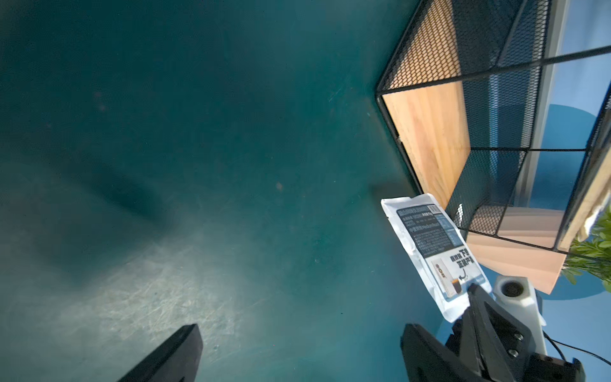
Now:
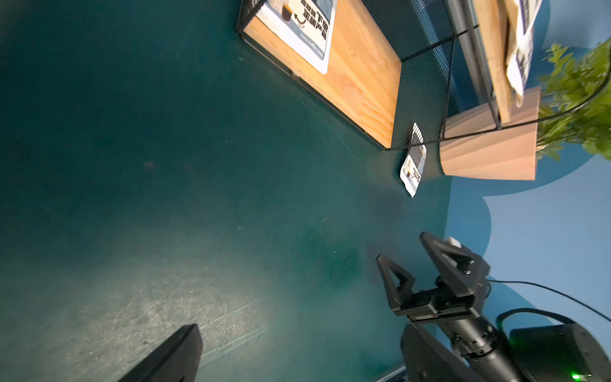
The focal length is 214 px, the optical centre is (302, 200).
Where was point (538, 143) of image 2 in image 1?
[563, 264]
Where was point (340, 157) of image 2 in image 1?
hidden
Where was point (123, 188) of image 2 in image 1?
[256, 201]
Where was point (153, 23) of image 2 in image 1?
[327, 69]
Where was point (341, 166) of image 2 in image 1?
hidden
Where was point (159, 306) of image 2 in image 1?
[238, 315]
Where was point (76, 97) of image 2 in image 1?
[258, 115]
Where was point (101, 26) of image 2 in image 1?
[295, 62]
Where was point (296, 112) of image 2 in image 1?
[386, 170]
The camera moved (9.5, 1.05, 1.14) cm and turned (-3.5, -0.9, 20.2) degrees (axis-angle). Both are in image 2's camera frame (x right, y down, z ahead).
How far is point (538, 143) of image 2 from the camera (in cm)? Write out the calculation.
Match in image 1: (563, 264)
Lens distortion: small
Without the rotation = (563, 264) rotated by (3.5, 0.9, -20.2) degrees = (575, 156)
Shift in x = 575 - 538 = 37 px
Pixels from centre = 575 - 302 = 273 px
Depth = (focal length × move right - pixels from centre × move ahead) / shift = (214 × 9.5 - 273 × 1.14) / 37 = (2033 - 311.22) / 37 = 1721.78 / 37 = 46.5 cm
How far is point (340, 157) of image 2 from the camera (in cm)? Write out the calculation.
Match in image 1: hidden, so can't triangulate
Estimated depth ≈ 30.7 cm
